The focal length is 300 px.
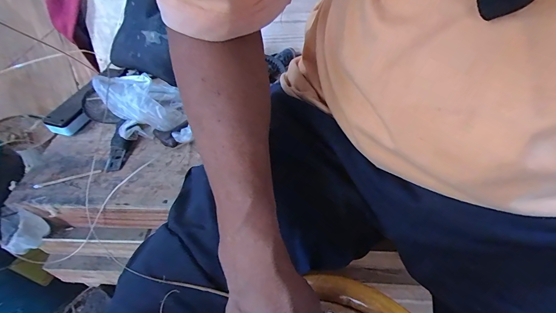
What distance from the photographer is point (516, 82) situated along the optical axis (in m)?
0.165

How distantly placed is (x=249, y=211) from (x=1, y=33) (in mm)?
859

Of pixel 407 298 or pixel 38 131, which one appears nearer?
pixel 407 298

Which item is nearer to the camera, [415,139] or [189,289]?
[415,139]

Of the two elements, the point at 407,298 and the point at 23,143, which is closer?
the point at 407,298

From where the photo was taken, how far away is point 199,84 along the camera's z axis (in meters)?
0.225

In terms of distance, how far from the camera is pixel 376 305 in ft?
0.899

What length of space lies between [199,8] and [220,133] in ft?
0.287

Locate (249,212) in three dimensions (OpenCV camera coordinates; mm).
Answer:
(-20, 39, 211)

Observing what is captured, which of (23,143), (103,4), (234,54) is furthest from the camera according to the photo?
(23,143)

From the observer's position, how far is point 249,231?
208 millimetres

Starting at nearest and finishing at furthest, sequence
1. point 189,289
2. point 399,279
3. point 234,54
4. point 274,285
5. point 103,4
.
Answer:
point 274,285, point 234,54, point 189,289, point 399,279, point 103,4

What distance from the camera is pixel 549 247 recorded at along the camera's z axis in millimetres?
228

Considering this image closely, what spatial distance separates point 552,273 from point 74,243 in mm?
593

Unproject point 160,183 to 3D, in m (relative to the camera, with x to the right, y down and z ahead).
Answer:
(-0.169, 0.039, 0.434)

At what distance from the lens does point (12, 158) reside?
0.525 m

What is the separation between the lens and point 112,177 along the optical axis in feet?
1.478

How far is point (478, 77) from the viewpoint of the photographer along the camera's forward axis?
176 mm

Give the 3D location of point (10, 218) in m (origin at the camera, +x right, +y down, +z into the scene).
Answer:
(-0.386, 0.090, 0.438)

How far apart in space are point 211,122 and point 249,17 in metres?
0.085

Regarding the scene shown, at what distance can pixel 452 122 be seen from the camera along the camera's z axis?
0.619 ft

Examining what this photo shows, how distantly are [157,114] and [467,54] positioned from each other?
414 mm
